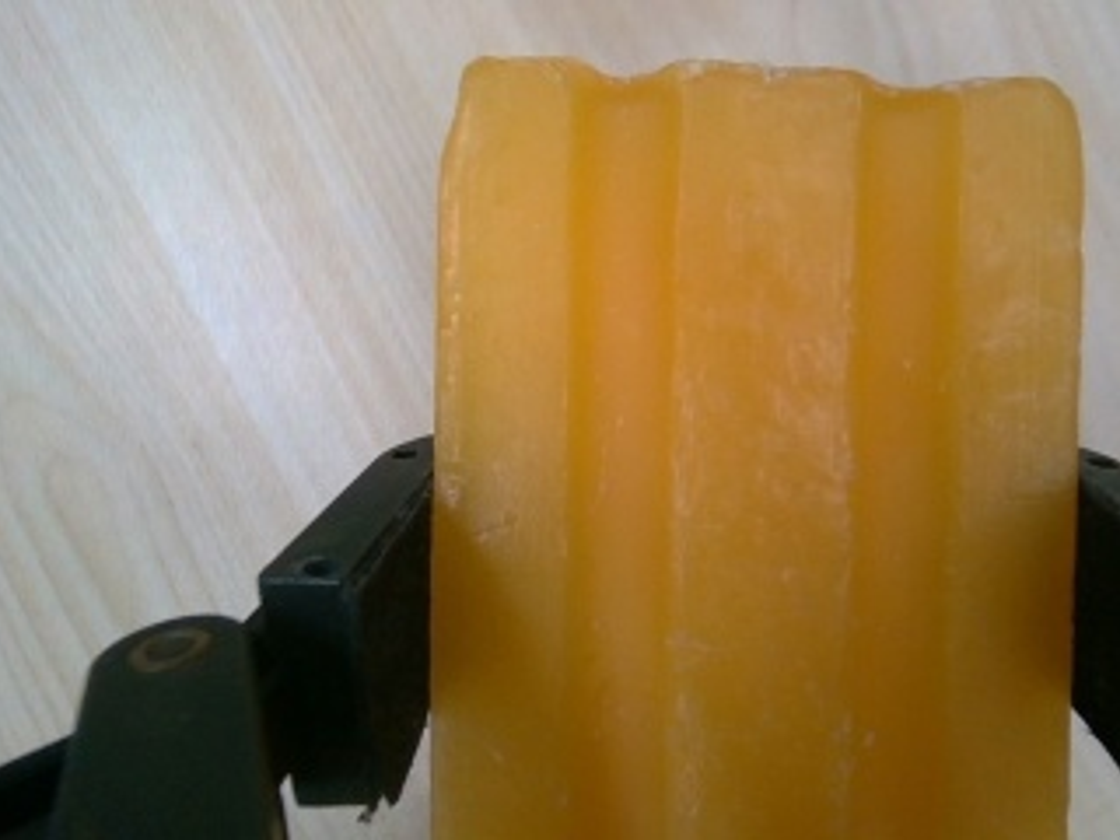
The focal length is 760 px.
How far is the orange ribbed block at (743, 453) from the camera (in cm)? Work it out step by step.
Real size ≈ 6.4 cm
Edges: (435, 448), (1075, 459)
Size in the image = sqrt((1075 - 435)^2 + (459 - 448)^2) = 640 px
Distance = focal length * real size / size in the image = 760 * 6.4 / 640 = 7.6 cm
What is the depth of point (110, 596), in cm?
14.6
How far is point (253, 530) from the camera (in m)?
0.149
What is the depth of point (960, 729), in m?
0.075
